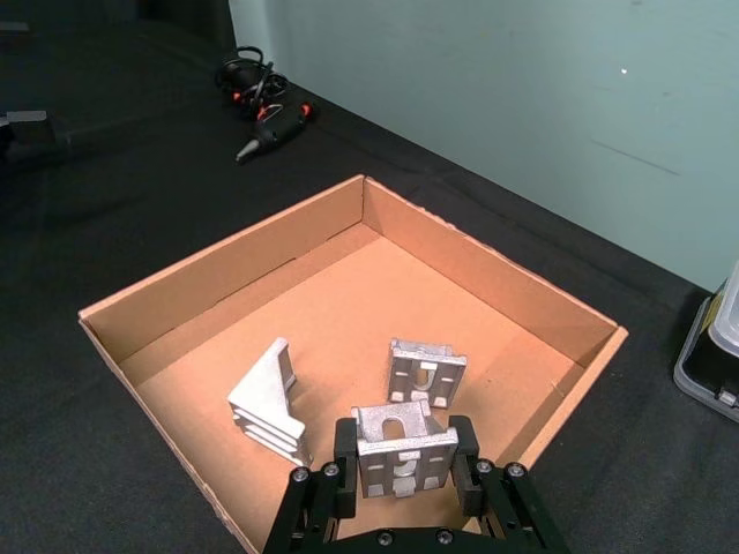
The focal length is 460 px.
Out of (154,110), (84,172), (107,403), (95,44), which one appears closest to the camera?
(107,403)

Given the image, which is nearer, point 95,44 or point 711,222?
point 711,222

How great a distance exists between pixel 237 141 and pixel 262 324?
0.764ft

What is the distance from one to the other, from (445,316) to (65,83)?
500mm

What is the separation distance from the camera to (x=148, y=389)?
0.239 metres

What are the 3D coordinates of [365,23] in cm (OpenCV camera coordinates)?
(-0.6, -43.5, 77.1)

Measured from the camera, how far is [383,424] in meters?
0.156

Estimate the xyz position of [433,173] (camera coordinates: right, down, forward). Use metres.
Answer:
(0.059, -0.095, 0.413)

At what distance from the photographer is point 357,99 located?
2.869ft

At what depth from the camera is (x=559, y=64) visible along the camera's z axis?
57.6 centimetres

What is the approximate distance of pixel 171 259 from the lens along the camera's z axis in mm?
314

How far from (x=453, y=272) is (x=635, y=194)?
41.3 cm

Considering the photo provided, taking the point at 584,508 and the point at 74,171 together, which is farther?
the point at 74,171

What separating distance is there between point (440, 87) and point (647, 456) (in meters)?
0.632

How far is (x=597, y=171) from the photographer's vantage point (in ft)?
1.990

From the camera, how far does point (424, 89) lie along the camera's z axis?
74.8cm

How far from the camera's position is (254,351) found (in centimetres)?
26.0
